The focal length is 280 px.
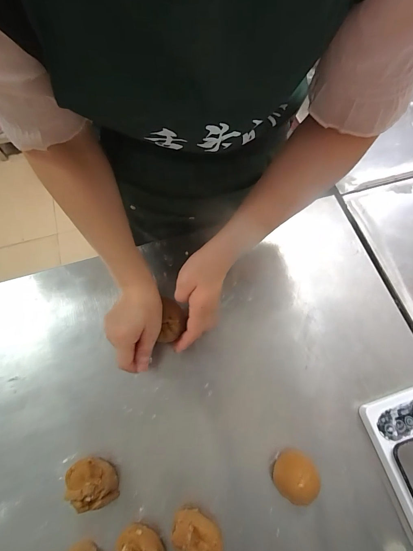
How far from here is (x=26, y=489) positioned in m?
0.348

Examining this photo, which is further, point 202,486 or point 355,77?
point 202,486

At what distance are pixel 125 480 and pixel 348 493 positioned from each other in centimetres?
28.1

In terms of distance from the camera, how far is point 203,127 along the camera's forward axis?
262mm

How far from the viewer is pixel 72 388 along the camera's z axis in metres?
0.391

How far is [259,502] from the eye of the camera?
34.9cm

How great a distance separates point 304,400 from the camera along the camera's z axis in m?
0.397

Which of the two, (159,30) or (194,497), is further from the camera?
(194,497)

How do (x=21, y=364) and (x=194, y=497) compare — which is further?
(x=21, y=364)

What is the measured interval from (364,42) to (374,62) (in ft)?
0.057

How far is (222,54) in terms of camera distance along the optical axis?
19.3 centimetres

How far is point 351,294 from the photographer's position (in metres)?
0.451

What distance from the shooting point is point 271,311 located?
438mm

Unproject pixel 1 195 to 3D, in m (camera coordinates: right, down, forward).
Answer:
(-1.101, -0.428, 1.509)

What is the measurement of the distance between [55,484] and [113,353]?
167mm

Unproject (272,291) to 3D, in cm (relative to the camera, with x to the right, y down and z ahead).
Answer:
(10.5, 2.6, 44.6)

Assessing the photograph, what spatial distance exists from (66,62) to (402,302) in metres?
0.507

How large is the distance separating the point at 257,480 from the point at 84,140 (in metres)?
0.476

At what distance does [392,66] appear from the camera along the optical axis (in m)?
0.219

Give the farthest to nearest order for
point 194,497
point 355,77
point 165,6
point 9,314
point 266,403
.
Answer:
point 9,314, point 266,403, point 194,497, point 355,77, point 165,6

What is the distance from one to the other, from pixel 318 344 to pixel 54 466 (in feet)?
1.295

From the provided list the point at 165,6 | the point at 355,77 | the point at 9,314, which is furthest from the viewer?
the point at 9,314

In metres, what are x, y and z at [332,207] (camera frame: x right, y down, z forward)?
(0.228, -0.122, 0.507)
